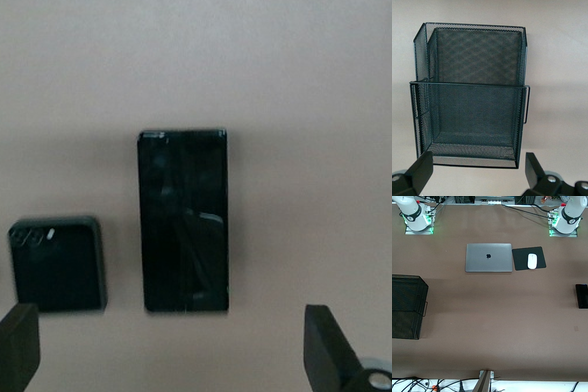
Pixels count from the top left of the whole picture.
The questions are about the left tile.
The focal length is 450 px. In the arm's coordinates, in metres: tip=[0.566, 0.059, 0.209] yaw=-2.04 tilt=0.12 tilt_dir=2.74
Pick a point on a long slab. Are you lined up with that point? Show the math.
Long slab: at (184, 220)
Where the gripper would land: (184, 174)
Error right in the picture ≈ -0.002 m
Error up in the picture ≈ -0.039 m
Picture right, in the arm's axes = (cos(yaw), sin(yaw)) = (cos(-2.04), sin(-2.04)) = (-0.452, -0.892)
Picture up, in the arm's axes = (-sin(yaw), cos(yaw)) = (0.892, -0.452)
Move = error right * picture right + error up * picture up = -0.002 * (-0.452, -0.892) + (-0.039) * (0.892, -0.452) = (-0.034, 0.019) m
Target = tip + move = (0.566, 0.059) + (-0.034, 0.019) = (0.532, 0.078) m
Distance to move = sqrt((-0.034)^2 + 0.019^2) = 0.039 m
Lined up (within 0.02 m)? 0.039 >= 0.02, so no
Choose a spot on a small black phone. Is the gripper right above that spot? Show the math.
Small black phone: at (59, 264)
Where the gripper would land: (184, 174)
Error right in the picture ≈ -0.106 m
Error up in the picture ≈ -0.078 m
Picture right, in the arm's axes = (cos(yaw), sin(yaw)) = (cos(-2.04), sin(-2.04)) = (-0.452, -0.892)
Picture up, in the arm's axes = (-sin(yaw), cos(yaw)) = (0.892, -0.452)
Move = error right * picture right + error up * picture up = -0.106 * (-0.452, -0.892) + (-0.078) * (0.892, -0.452) = (-0.022, 0.130) m
Target = tip + move = (0.566, 0.059) + (-0.022, 0.130) = (0.544, 0.189) m
Distance to move = sqrt((-0.022)^2 + 0.130^2) = 0.132 m
Lined up (within 0.02 m)? 0.132 >= 0.02, so no
